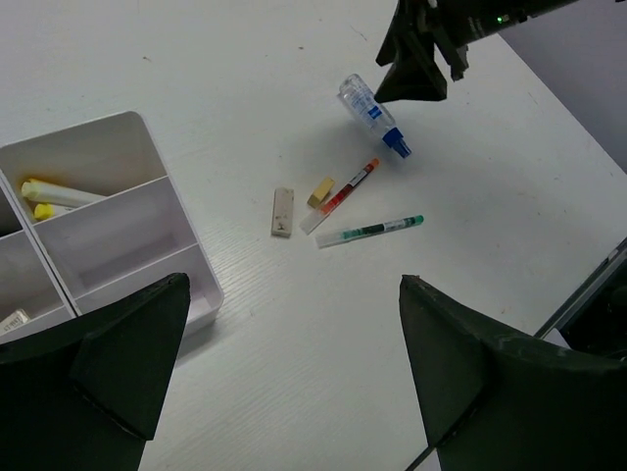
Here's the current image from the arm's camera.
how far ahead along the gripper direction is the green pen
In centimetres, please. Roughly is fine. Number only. 20
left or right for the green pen right
